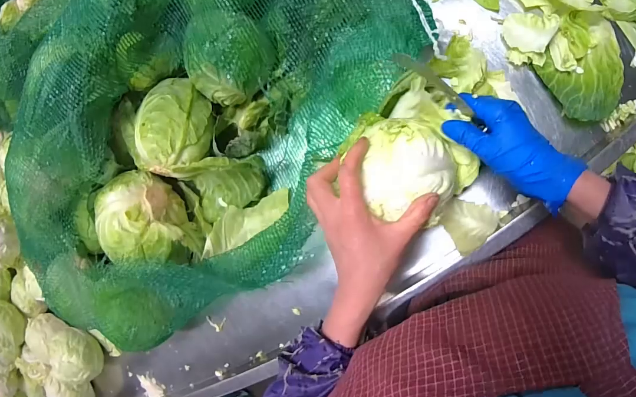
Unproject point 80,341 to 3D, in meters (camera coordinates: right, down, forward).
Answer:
(-0.455, 0.279, 0.543)

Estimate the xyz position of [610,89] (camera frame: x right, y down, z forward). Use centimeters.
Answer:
(35.5, -12.6, 32.4)

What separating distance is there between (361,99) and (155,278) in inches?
12.65

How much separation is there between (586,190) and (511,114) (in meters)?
0.10

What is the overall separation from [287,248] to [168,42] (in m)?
0.30

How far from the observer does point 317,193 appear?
34.7 cm

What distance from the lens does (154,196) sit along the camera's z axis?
433mm

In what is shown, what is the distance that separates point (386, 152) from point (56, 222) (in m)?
0.42

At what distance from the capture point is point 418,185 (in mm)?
323

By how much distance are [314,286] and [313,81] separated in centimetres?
26.1

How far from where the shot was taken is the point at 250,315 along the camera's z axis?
50.3 cm

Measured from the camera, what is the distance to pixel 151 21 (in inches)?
14.67

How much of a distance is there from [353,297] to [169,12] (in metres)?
0.39

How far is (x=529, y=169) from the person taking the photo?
276 millimetres

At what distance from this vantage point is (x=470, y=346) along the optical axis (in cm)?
20.4

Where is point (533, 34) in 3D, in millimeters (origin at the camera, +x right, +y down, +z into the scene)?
(267, -203, 364)

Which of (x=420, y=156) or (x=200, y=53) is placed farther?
(x=200, y=53)

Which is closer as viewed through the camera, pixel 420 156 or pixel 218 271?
pixel 420 156

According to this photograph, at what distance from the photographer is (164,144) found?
0.41 metres

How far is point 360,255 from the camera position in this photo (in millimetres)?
321
